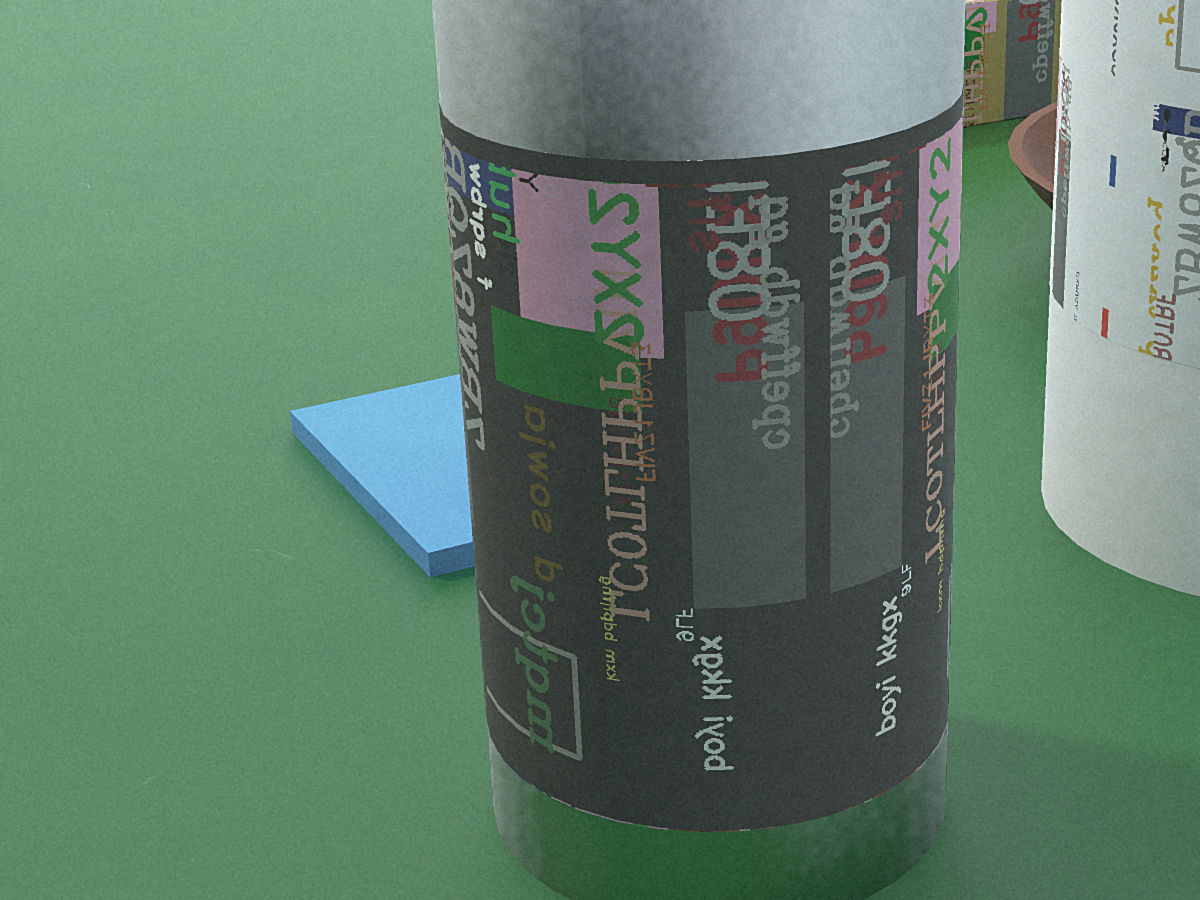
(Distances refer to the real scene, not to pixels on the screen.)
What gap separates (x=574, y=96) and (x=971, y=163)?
0.37 metres

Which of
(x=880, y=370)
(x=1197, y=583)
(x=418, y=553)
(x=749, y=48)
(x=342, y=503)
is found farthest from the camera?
(x=342, y=503)

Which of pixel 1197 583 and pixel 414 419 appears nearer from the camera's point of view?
pixel 1197 583

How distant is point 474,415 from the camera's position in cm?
26.5

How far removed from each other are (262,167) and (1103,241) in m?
0.33

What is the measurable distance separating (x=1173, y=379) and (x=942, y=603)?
85mm

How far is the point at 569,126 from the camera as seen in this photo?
0.767 feet

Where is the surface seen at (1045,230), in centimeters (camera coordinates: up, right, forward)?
(5.5, 11.1, 52.7)

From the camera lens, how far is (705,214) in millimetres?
234

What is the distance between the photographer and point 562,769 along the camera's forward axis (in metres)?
0.27

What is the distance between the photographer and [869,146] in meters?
0.24

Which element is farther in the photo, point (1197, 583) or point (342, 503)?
point (342, 503)

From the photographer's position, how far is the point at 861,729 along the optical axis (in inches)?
10.47

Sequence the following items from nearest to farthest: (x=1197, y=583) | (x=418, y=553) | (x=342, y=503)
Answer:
(x=1197, y=583) → (x=418, y=553) → (x=342, y=503)

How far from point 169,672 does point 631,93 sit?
153mm

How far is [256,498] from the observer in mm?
401

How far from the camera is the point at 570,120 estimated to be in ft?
0.77

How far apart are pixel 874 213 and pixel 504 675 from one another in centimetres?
8.0

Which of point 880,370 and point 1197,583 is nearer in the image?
point 880,370

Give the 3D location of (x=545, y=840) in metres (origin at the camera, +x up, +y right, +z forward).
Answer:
(-0.052, -0.007, 0.279)

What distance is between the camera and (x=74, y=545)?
38.6 cm

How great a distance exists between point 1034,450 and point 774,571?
0.545ft

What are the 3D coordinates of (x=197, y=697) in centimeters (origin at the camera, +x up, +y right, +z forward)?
(-3.9, -6.3, 33.3)
